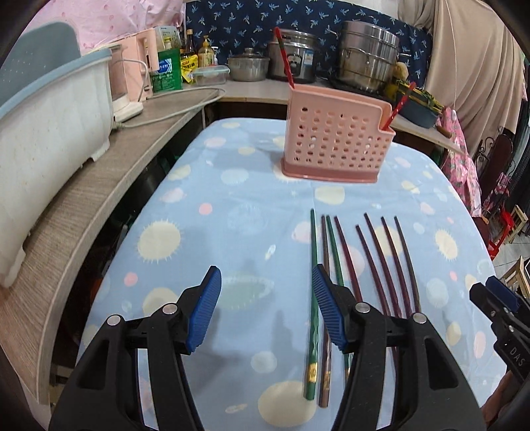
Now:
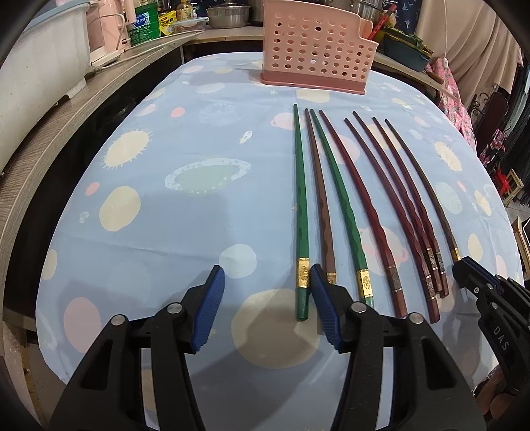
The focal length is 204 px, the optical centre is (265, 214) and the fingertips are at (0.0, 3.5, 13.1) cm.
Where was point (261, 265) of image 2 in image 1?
[280, 366]
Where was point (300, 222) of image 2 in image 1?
[313, 338]
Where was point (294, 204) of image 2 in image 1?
[309, 321]
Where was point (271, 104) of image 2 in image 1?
[292, 209]
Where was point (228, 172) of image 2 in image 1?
[256, 290]
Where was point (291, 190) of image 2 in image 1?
[307, 308]
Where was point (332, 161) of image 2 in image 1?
[340, 278]
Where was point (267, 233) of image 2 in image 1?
[286, 345]
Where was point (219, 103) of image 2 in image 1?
[245, 205]
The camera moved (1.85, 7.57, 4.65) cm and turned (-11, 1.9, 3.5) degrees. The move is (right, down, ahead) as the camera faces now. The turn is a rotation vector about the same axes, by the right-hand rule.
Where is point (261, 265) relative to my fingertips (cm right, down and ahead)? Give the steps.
Same point in image 1: (280, 366)
Lens distortion: too large to triangulate
Depth by eye: about 12.9 cm
Right of the camera = (x - centre x) * depth / focal length = (261 - 265) * 12.9 / 204 = -0.3 cm
Down from the camera = (y - centre y) * depth / focal length = (265 - 214) * 12.9 / 204 = 3.2 cm
Offset = (right, down, depth) - fingertips = (-0.3, 3.2, 12.9) - (0.0, 3.5, 13.1) = (-0.3, -0.3, -0.2) cm
If I closed now, would that point be between the fingertips? yes
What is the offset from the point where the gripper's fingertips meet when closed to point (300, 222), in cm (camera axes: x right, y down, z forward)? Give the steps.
Same point in image 1: (313, 338)
Lens distortion: too large to triangulate
Depth by eye: about 14.4 cm
Right of the camera = (x - centre x) * depth / focal length = (300 - 265) * 14.4 / 204 = 2.5 cm
Down from the camera = (y - centre y) * depth / focal length = (222 - 214) * 14.4 / 204 = 0.6 cm
Offset = (right, down, depth) - fingertips = (2.5, 0.6, 14.4) - (0.0, 3.5, 13.1) = (2.5, -2.9, 1.3) cm
If I closed now, would that point be between the fingertips? no
